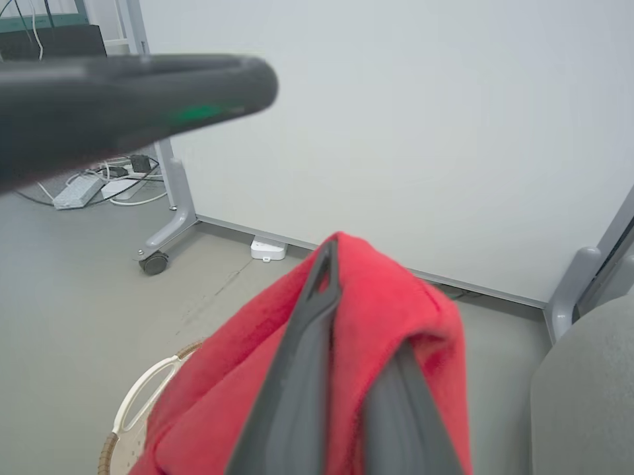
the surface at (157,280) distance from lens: 0.835 m
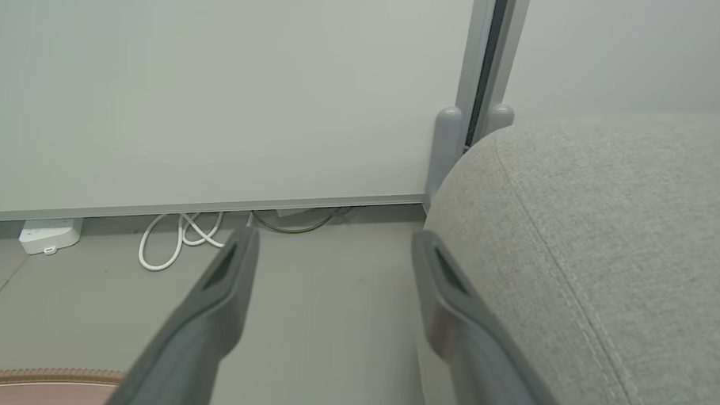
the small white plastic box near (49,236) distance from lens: 0.655 m
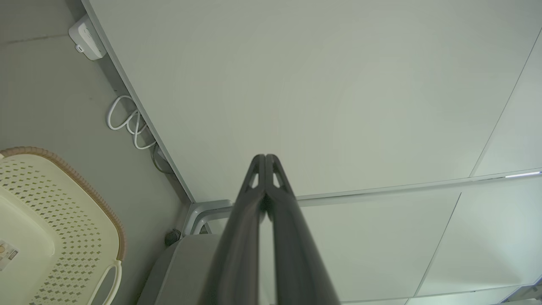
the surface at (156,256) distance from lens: 0.738 m
